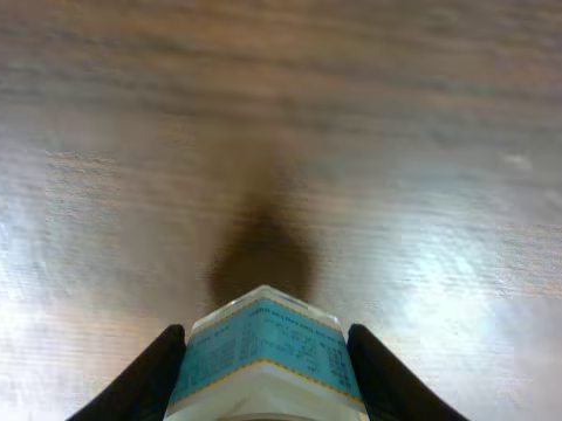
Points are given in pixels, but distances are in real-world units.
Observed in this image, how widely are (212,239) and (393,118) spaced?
5.3 centimetres

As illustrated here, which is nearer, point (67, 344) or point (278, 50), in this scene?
point (278, 50)

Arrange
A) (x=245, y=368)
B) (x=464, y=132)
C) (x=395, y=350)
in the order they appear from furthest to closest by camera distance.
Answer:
(x=395, y=350) → (x=464, y=132) → (x=245, y=368)

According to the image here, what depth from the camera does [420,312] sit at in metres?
0.115

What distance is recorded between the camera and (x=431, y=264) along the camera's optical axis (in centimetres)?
10.7

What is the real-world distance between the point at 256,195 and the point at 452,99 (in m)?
0.050

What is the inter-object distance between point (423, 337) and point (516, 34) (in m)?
0.087

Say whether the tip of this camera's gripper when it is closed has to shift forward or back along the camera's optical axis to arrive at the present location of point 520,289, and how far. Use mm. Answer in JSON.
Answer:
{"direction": "forward", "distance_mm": 20}

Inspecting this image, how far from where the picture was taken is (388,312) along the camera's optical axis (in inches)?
4.49

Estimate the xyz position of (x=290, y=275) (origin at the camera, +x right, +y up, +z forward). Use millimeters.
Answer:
(3, -18, 104)

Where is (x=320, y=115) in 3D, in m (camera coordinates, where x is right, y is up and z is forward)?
(0.009, 0.021, 0.086)

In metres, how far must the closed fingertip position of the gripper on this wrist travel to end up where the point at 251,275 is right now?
0.019

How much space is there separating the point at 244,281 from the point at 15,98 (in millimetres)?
68

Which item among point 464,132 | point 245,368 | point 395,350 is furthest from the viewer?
point 395,350

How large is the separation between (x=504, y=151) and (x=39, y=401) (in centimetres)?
15.4

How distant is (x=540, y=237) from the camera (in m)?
0.107

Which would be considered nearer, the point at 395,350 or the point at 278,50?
the point at 278,50

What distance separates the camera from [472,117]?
8.9 cm

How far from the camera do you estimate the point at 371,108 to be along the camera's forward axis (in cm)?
8.6

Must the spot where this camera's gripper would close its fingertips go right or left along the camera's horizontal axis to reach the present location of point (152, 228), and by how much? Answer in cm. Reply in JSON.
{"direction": "left", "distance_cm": 2.9}

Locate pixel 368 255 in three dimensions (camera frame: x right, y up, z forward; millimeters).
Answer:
(24, -12, 104)

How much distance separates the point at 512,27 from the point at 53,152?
0.103 meters

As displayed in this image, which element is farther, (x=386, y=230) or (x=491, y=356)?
(x=491, y=356)

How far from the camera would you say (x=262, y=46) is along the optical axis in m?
0.078

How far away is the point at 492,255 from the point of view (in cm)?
10.8

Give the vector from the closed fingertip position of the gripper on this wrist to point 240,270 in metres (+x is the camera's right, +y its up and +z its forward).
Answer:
(-0.008, 0.018, 0.007)

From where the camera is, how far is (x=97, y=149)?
8.4cm
